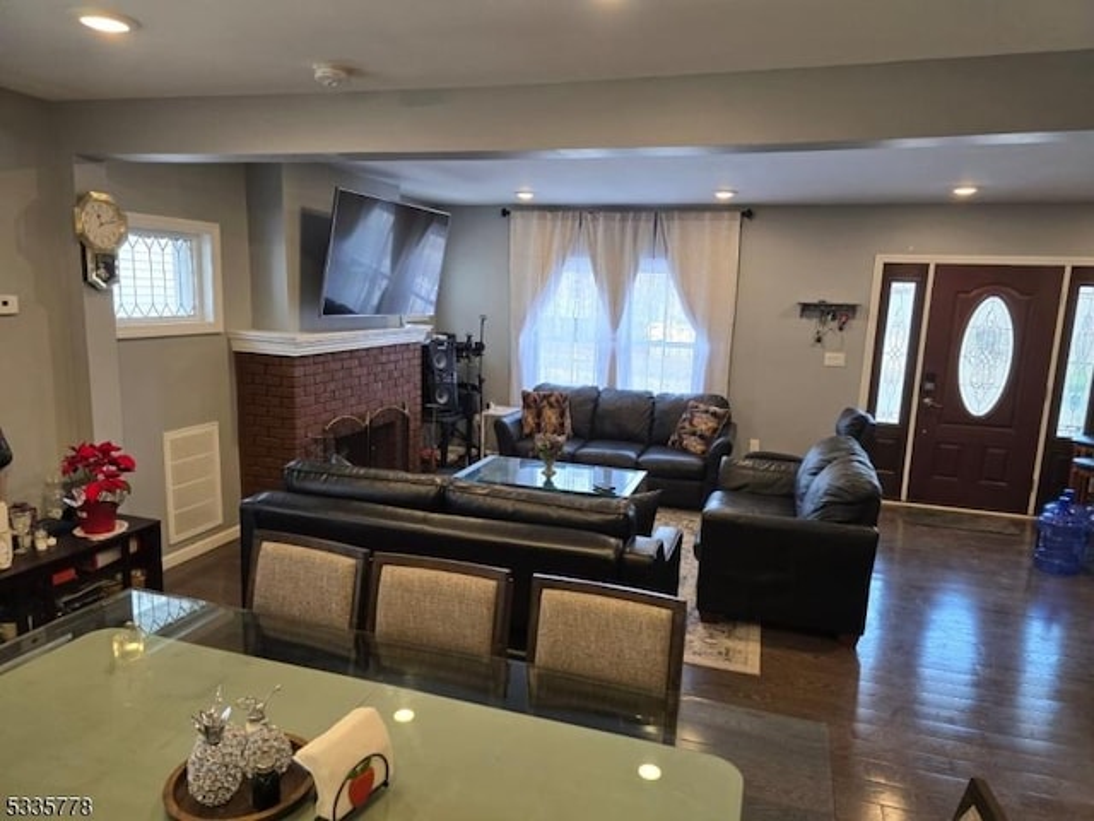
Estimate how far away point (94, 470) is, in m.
3.111
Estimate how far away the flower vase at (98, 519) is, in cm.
313.7
